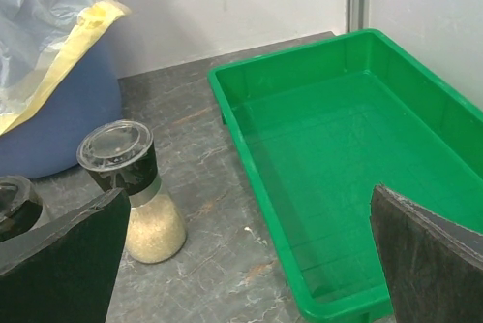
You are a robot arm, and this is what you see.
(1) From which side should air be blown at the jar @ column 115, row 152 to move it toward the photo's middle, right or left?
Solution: Left
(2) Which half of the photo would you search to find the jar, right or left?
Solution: Left
